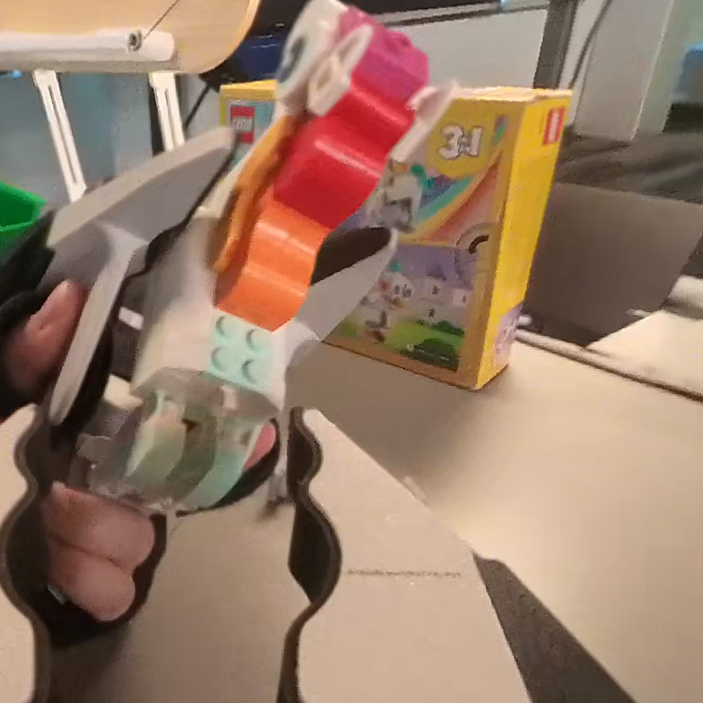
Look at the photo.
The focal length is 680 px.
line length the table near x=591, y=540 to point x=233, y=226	21.4 centimetres
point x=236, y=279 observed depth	14.8 centimetres
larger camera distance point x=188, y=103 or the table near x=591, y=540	point x=188, y=103
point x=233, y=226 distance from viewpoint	15.3 centimetres
